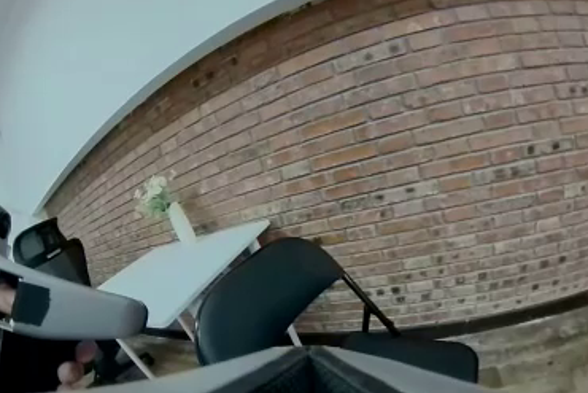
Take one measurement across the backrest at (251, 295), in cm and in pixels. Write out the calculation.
Actual span ≈ 17.8 cm
Edges: (226, 273), (286, 328)
Span in the image = √((286 - 226)² + (328 - 273)²) = 81 px
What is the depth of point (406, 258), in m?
0.902
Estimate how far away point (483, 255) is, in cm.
80.9
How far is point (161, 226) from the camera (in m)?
1.191
